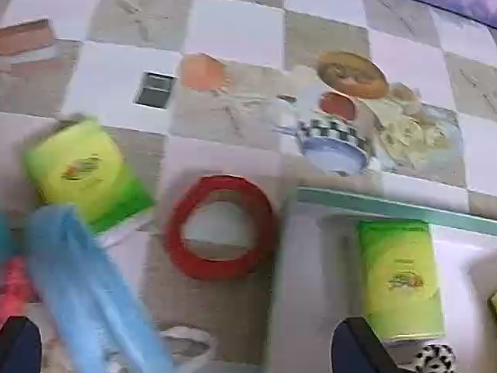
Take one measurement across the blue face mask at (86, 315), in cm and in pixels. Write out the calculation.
Actual size ≈ 3.7 cm
Edges: (55, 331), (134, 291)
Size in pixels = √((134 − 55)² + (331 − 291)²) = 89 px
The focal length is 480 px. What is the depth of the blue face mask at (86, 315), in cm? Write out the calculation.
Distance from the camera = focal length × actual size / size in pixels = 480 × 3.7 / 89 = 20.0 cm
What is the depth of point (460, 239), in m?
0.253
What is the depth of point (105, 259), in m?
0.191
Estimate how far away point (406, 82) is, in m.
0.309
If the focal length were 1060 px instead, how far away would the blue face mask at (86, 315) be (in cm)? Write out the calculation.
Distance from the camera = focal length × actual size / size in pixels = 1060 × 3.7 / 89 = 44.1 cm
